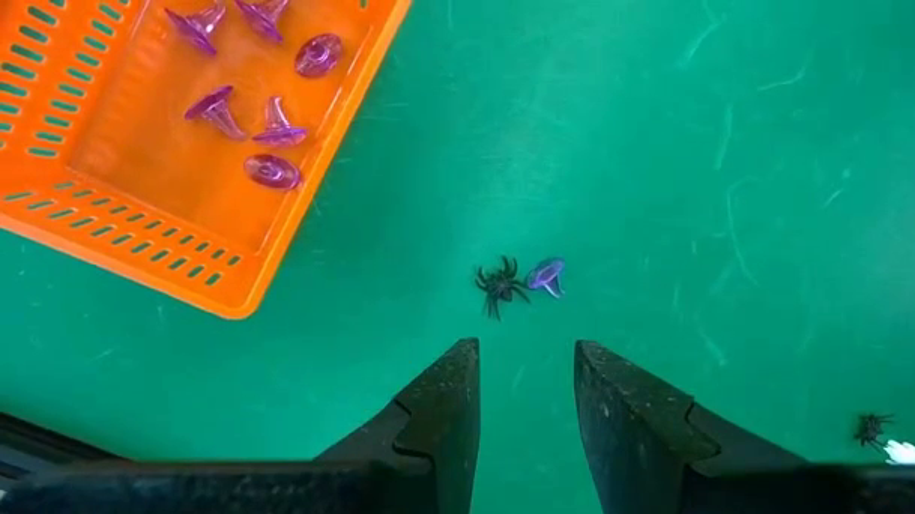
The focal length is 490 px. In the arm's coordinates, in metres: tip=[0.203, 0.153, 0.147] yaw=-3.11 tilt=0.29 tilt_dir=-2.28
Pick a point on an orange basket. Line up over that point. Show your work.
Orange basket: pixel (128, 190)
Spot straight below the gripper: (448, 273)
Gap right in the image ~ -0.144 m
Gap up in the image ~ 0.044 m
Image right, in the arm's axes = (cos(yaw), sin(yaw)) = (cos(-3.11), sin(-3.11)) = (-1.000, -0.032)
Image up, in the arm's axes = (-sin(yaw), cos(yaw)) = (0.032, -1.000)
Move = gap right * image right + gap up * image up = -0.144 * (-1.000, -0.032) + 0.044 * (0.032, -1.000) = (0.145, -0.039) m
Target = tip + move = (0.203, 0.153) + (0.145, -0.039) = (0.348, 0.114) m
Length of the move = sqrt(0.145**2 + (-0.039)**2) = 0.150 m
Lined up before moving (within 0.02 m)? 0.150 >= 0.02, so no
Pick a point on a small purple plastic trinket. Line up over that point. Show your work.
Small purple plastic trinket: pixel (546, 275)
Spot straight below the gripper: (448, 273)
Gap right in the image ~ 0.054 m
Gap up in the image ~ -0.003 m
Image right, in the arm's axes = (cos(yaw), sin(yaw)) = (cos(-3.11), sin(-3.11)) = (-1.000, -0.032)
Image up, in the arm's axes = (-sin(yaw), cos(yaw)) = (0.032, -1.000)
Move = gap right * image right + gap up * image up = 0.054 * (-1.000, -0.032) + (-0.003) * (0.032, -1.000) = (-0.054, 0.001) m
Target = tip + move = (0.203, 0.153) + (-0.054, 0.001) = (0.149, 0.154) m
Length of the move = sqrt((-0.054)**2 + 0.001**2) = 0.054 m
Lined up before moving (within 0.02 m)? 0.054 >= 0.02, so no
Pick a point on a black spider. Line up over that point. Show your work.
Black spider: pixel (499, 284)
Spot straight below the gripper: (448, 273)
Gap right in the image ~ 0.028 m
Gap up in the image ~ -0.007 m
Image right, in the arm's axes = (cos(yaw), sin(yaw)) = (cos(-3.11), sin(-3.11)) = (-1.000, -0.032)
Image up, in the arm's axes = (-sin(yaw), cos(yaw)) = (0.032, -1.000)
Move = gap right * image right + gap up * image up = 0.028 * (-1.000, -0.032) + (-0.007) * (0.032, -1.000) = (-0.028, 0.006) m
Target = tip + move = (0.203, 0.153) + (-0.028, 0.006) = (0.175, 0.159) m
Length of the move = sqrt((-0.028)**2 + 0.006**2) = 0.029 m
Lined up before moving (within 0.02 m)? 0.029 >= 0.02, so no
